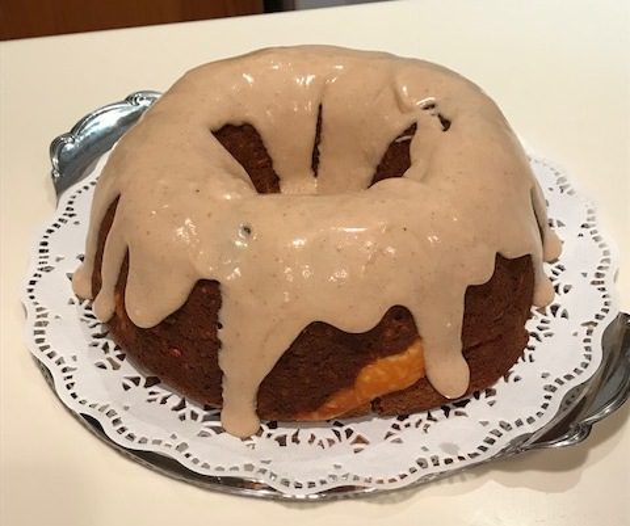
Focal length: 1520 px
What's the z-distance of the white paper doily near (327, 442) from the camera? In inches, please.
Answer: roughly 30.3in
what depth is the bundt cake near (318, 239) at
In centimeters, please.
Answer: roughly 74.4cm
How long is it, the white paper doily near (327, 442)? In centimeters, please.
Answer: roughly 28.3cm
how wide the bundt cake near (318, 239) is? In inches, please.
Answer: roughly 9.4in
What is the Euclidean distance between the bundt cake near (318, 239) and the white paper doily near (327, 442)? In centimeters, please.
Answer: roughly 10.6cm
